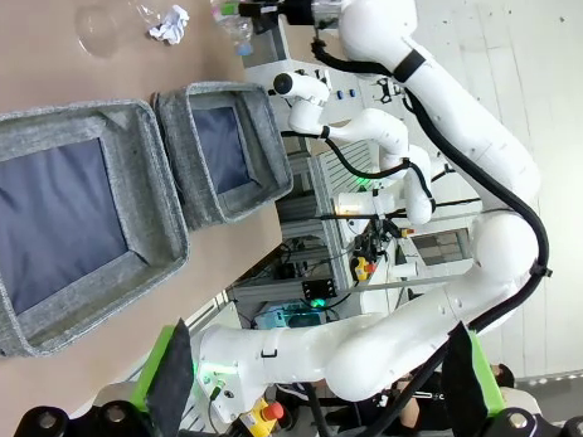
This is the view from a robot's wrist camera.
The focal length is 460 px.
Prompt: Tell me the distance from the viewpoint to the spot at pixel (54,416). (in centimeters) Answer in JSON.
Response: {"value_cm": 8.9}

Prompt: Order the spot at pixel (490,63) and the spot at pixel (499,164) by distance to the camera: which is closest? Answer in JSON.
Response: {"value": "spot at pixel (499,164)"}

Prompt: Straight-line distance, the spot at pixel (490,63) to the spot at pixel (499,164)? (in centimeters) Answer in JSON.
Response: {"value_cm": 212.4}

Prompt: Judging from the image, how far is the spot at pixel (242,121) from the spot at pixel (392,251)? (in centimeters) Answer in JSON.
Response: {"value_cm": 154.4}

Prompt: Report the point-to-point distance between the spot at pixel (140,120) and the spot at pixel (54,416). (in centimeters) Answer in JSON.
Response: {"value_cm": 51.5}

Prompt: What depth would a depth sensor at the camera report for the spot at pixel (242,121)? (in centimeters) Answer in JSON.
Response: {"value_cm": 89.6}

Prompt: From the camera, how far is the spot at pixel (140,120)? (in centimeters) Answer in JSON.
Response: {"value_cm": 55.5}

